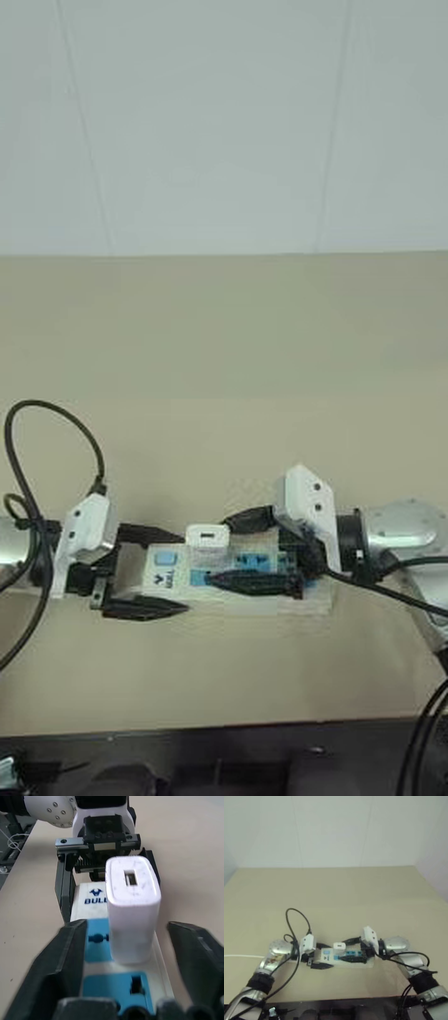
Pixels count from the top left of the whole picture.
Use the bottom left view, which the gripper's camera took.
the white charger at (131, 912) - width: 2.3 centimeters
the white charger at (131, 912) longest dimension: 6.1 centimeters
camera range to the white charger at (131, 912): 8.2 centimeters
